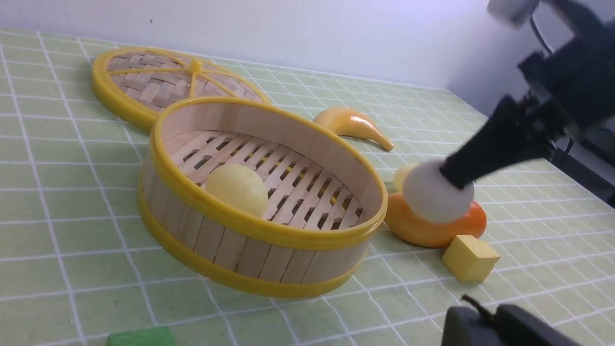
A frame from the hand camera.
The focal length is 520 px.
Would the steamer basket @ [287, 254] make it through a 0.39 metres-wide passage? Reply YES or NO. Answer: YES
